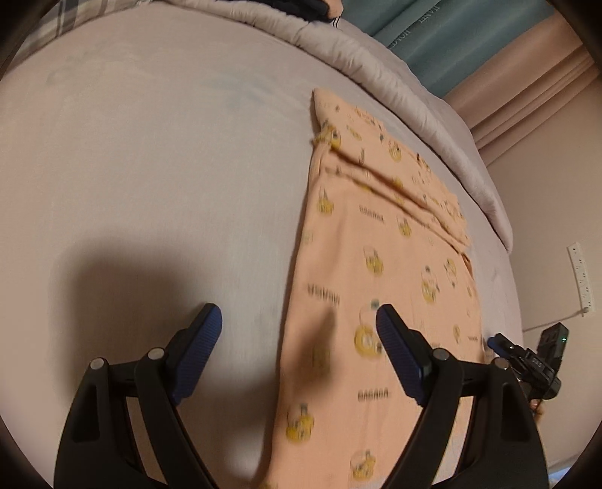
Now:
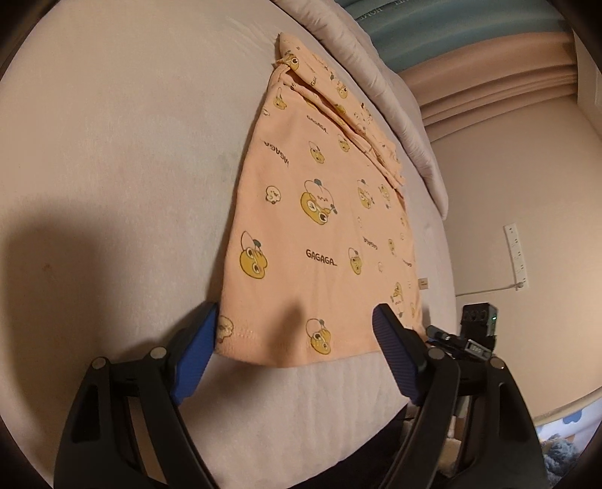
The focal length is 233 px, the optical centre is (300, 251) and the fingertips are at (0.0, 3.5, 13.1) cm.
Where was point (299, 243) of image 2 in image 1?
[350, 390]
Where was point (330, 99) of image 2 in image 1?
[384, 173]
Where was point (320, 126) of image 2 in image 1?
[376, 217]
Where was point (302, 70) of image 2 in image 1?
[346, 146]
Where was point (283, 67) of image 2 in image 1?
[323, 147]
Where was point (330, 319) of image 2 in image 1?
[376, 450]
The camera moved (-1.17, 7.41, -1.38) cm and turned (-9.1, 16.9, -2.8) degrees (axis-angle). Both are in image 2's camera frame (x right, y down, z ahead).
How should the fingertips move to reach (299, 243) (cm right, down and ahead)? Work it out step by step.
In image 1: (350, 390)
Lens distortion: too large to triangulate
Estimated depth ≈ 15.9 cm
Right of the camera = (x - centre x) × depth / focal length = (299 - 300) × 15.9 / 233 = -0.1 cm
Down from the camera = (y - centre y) × depth / focal length = (243 - 251) × 15.9 / 233 = -0.5 cm
From the fingertips = (right, down, depth) - fingertips = (-0.1, -0.5, 15.9) - (0.0, 3.5, 13.1) = (-0.1, -4.0, 2.8) cm
Is that point where the fingertips would close? no
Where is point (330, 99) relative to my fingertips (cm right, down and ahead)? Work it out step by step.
In image 1: (384, 173)
Lens distortion: too large to triangulate
Estimated depth ≈ 25.1 cm
Right of the camera ≈ 3.9 cm
Down from the camera ≈ -19.6 cm
From the fingertips = (right, down, depth) - fingertips = (3.9, -19.6, 25.1) - (0.0, 3.5, 13.1) = (3.9, -23.1, 12.0) cm
Is that point where the fingertips would close? no
